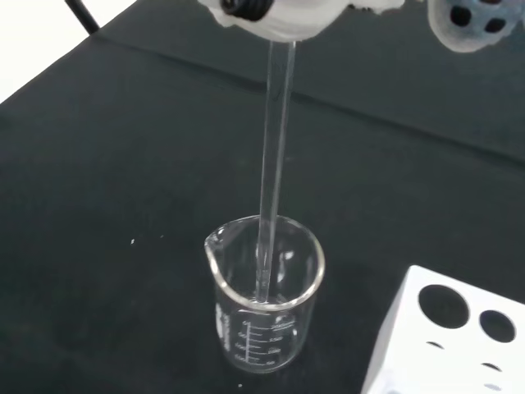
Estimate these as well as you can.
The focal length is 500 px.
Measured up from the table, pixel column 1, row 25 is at 3 cm.
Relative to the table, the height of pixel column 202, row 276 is 0 cm.
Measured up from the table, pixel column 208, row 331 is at 0 cm.
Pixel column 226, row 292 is 9 cm above the table.
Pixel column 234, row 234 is 9 cm above the table.
